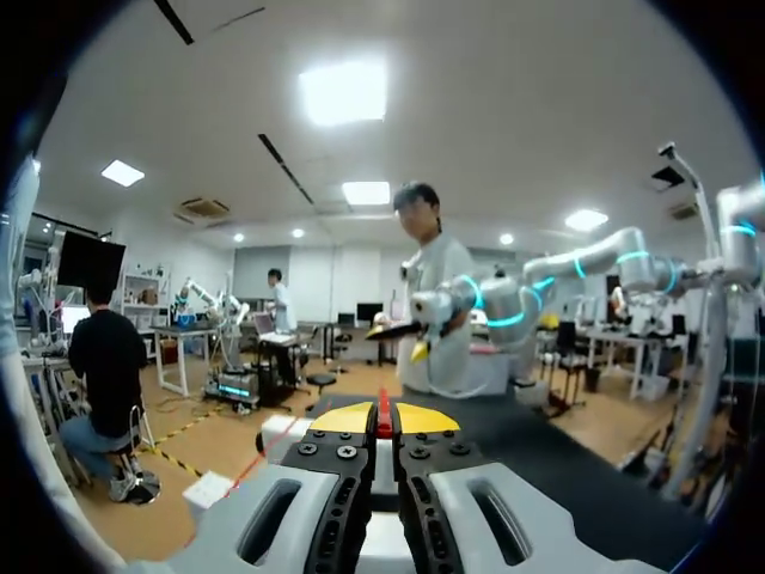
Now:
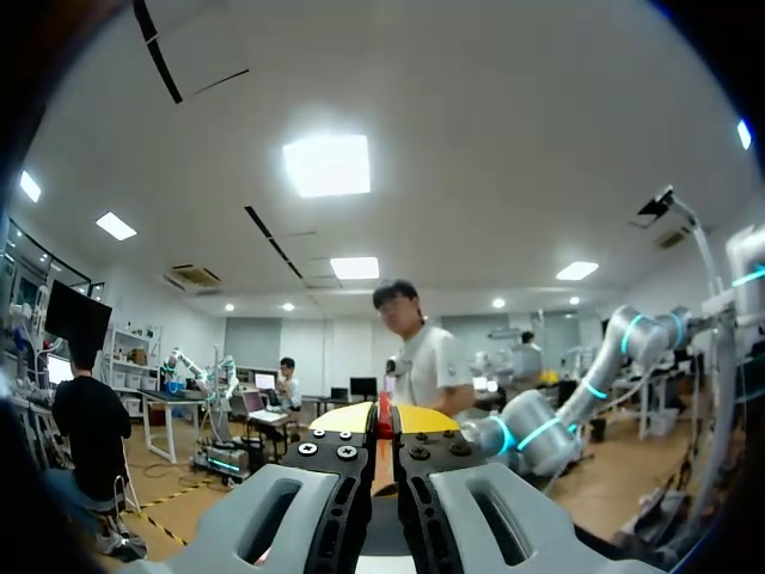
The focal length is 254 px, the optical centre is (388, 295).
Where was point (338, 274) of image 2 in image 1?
[350, 199]
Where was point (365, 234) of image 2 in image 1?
[377, 160]
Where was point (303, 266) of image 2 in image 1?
[314, 191]
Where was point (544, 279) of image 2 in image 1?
[552, 222]
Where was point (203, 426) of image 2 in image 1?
[213, 358]
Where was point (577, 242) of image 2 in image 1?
[589, 190]
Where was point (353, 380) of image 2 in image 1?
[360, 306]
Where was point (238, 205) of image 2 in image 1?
[250, 134]
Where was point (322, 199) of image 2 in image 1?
[336, 124]
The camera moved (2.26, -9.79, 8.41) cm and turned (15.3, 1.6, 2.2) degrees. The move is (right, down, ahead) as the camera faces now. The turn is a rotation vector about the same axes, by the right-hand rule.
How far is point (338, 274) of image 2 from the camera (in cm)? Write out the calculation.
Match in image 1: (350, 199)
Lens distortion: small
With the camera's turn undone = (350, 199) rotated by (-15.3, -1.6, -2.2) degrees = (343, 272)
Parallax in x = 343 - 338 = 5 px, too small to triangulate
Depth by eye ≈ 362.5 cm
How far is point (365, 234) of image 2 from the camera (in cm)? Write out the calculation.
Match in image 1: (377, 160)
Lens distortion: too large to triangulate
Depth by eye ≈ 265.3 cm
